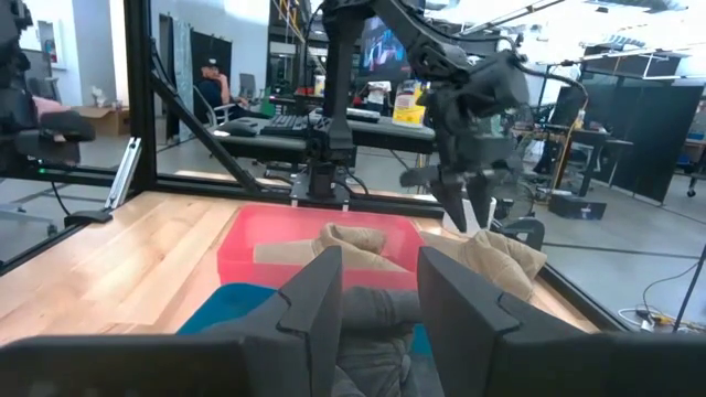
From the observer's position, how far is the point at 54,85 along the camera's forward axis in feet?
14.816

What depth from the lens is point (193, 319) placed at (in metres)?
0.290

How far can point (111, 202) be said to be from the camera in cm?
63.4

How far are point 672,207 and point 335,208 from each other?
222.08 inches

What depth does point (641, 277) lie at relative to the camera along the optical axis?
2.650m

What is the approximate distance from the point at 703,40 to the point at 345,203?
5595mm

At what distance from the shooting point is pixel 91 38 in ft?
14.807

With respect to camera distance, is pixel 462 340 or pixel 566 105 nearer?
pixel 462 340

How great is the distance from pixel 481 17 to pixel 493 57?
16.518 ft

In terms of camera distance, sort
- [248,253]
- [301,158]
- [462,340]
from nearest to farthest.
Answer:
[462,340], [248,253], [301,158]

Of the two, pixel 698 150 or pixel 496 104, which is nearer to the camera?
pixel 496 104

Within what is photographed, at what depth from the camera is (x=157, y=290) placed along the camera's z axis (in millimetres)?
419

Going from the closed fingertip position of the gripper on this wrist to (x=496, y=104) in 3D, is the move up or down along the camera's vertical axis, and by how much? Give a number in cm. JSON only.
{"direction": "up", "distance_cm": 14.4}

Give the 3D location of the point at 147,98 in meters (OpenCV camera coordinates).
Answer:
(-0.388, -0.197, 0.678)

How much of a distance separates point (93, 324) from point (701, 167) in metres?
6.296

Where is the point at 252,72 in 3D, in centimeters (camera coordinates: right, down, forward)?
(-137.6, -182.0, 499.8)

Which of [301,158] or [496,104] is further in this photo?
[301,158]

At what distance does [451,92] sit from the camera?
505mm

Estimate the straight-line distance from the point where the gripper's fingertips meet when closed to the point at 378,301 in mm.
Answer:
150

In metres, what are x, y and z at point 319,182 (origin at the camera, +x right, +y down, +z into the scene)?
(-0.066, -0.041, 0.763)

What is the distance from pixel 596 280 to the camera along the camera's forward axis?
252.4 cm

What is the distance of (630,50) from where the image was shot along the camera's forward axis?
435.0 cm

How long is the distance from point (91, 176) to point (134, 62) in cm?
25.8

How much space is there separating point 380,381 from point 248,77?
536.7 centimetres

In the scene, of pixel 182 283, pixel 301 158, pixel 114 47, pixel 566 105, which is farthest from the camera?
pixel 114 47

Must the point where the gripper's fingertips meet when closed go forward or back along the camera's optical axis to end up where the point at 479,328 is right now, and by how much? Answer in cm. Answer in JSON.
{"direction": "back", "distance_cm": 4.2}

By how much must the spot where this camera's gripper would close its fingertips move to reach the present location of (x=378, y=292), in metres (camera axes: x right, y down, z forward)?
(0.010, 0.047, 0.149)
